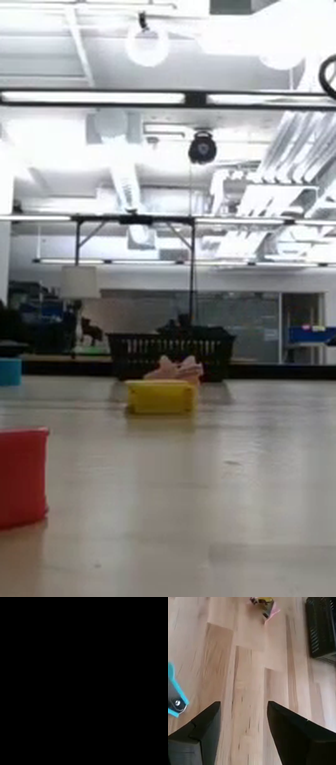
The left/right displacement of the teal staple remover at 172,696 relative to the tool tip is 7.1 cm left.
The remaining forward travel before the fingers are even with the teal staple remover at 172,696 is 4.3 cm.
